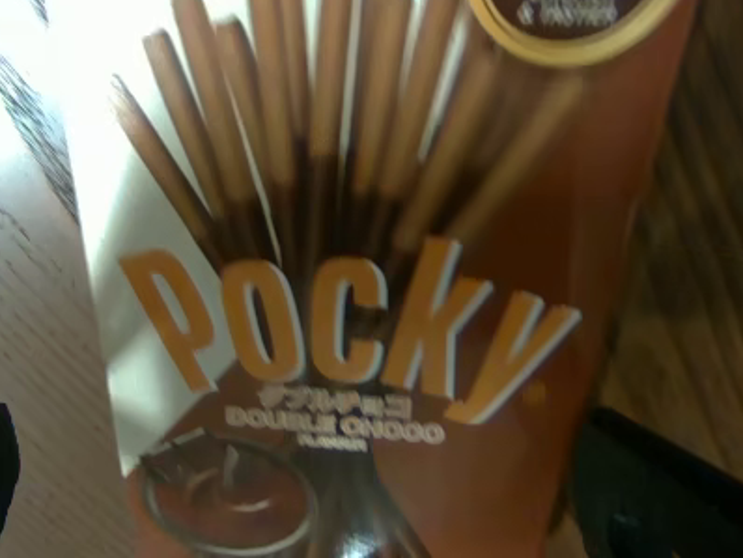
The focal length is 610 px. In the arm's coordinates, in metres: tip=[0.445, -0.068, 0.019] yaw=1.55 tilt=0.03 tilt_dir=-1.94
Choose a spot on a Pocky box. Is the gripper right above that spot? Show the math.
Pocky box: at (364, 127)
Going straight down, the gripper lands at: (282, 421)
Error right in the image: about 0.010 m
Error up in the image: about 0.050 m
Image right, in the arm's axes = (cos(yaw), sin(yaw)) = (cos(1.55), sin(1.55)) = (0.021, 1.000)
Image up, in the arm's axes = (-sin(yaw), cos(yaw)) = (-1.000, 0.021)
Move = error right * image right + error up * image up = 0.010 * (0.021, 1.000) + 0.050 * (-1.000, 0.021) = (-0.050, 0.011) m
New position = tip + move = (0.445, -0.068) + (-0.050, 0.011) = (0.395, -0.057) m
Distance to move = sqrt((-0.050)^2 + 0.011^2) = 0.051 m
Lined up (within 0.02 m)? 0.051 >= 0.02, so no
